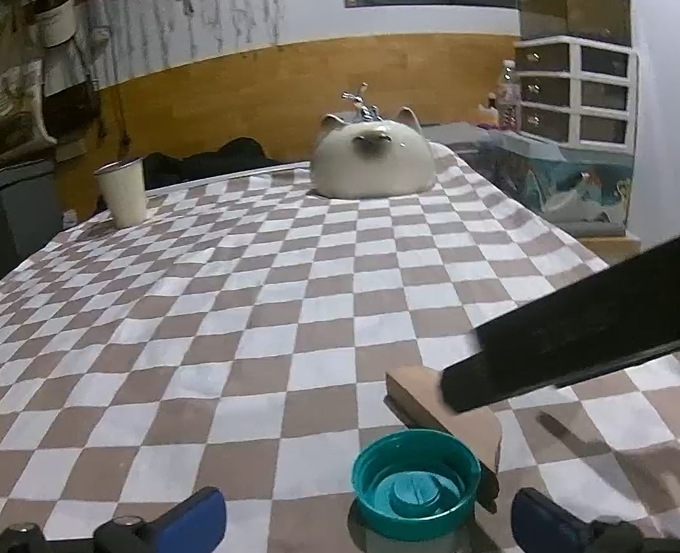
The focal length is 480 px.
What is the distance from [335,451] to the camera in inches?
8.38

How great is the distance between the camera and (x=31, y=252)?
4.571ft

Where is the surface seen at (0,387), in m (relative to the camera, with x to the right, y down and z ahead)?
(-0.276, 0.071, 0.313)

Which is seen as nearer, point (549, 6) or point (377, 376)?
point (377, 376)

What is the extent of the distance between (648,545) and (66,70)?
1.937 meters

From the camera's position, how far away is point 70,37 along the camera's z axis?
139.3 cm

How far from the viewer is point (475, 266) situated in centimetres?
40.0

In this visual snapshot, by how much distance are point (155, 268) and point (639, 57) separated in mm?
1231

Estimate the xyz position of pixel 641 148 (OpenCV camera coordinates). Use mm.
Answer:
(780, -386, 1078)

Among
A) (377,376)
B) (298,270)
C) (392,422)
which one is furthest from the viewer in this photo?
(298,270)

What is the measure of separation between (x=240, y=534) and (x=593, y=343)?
150 mm

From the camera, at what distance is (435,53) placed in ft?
5.023

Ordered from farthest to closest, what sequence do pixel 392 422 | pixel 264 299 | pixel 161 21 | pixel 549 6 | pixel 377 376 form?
pixel 161 21
pixel 549 6
pixel 264 299
pixel 377 376
pixel 392 422

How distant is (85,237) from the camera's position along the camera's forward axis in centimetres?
73.8

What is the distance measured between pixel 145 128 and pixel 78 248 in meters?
1.054

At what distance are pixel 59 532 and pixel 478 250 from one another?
392mm

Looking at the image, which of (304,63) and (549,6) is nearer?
(549,6)

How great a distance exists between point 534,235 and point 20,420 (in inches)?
18.32

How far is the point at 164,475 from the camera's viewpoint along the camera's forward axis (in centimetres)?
20.9

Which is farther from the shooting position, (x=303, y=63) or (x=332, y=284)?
(x=303, y=63)

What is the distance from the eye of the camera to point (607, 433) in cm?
19.6

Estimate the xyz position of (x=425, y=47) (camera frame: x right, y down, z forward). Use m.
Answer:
(0.273, -0.808, 1.526)

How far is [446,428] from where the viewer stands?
0.645ft
